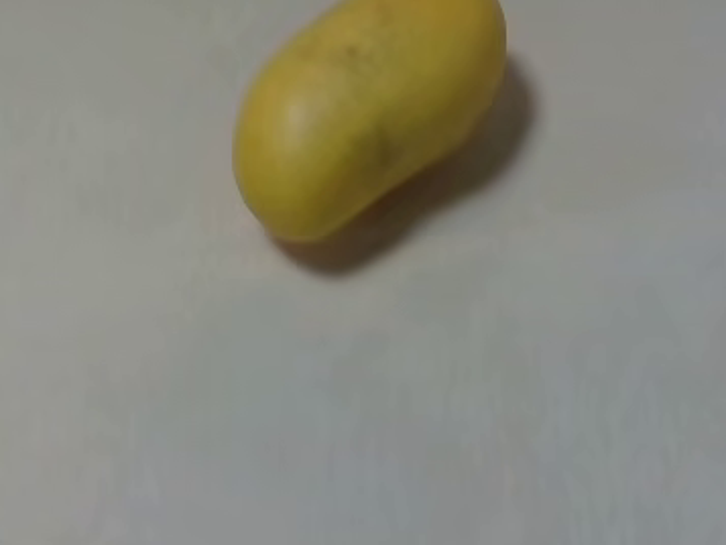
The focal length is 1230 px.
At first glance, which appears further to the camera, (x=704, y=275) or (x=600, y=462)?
(x=704, y=275)

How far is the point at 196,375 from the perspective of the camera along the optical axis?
1.364ft

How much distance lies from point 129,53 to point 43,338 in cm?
13.2

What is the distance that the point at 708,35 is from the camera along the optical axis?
1.617 feet

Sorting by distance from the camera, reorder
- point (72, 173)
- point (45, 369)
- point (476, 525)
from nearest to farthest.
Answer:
point (476, 525) < point (45, 369) < point (72, 173)

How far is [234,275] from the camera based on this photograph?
0.438 meters

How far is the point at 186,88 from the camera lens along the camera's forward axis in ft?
1.602

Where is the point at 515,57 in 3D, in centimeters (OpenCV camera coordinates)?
(6.0, -8.5, 49.0)

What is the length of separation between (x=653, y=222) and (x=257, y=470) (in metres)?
0.168

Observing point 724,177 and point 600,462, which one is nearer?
point 600,462

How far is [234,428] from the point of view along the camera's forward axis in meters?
0.404

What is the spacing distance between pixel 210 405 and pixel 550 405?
11.2 centimetres

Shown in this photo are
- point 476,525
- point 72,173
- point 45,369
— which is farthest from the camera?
point 72,173

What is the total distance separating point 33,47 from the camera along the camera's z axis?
503 mm

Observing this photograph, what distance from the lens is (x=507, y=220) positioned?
0.446 m

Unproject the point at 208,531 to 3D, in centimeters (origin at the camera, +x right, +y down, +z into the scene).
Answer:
(-4.8, 8.0, 38.4)

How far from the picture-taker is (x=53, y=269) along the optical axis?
442 mm

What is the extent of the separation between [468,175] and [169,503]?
0.162m

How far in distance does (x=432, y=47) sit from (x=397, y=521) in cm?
15.7

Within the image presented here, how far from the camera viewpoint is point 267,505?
388 millimetres

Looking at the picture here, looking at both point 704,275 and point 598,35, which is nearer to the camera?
point 704,275

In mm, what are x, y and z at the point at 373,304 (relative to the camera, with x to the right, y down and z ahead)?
(3, 11, 428)

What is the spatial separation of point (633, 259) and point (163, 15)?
216 millimetres
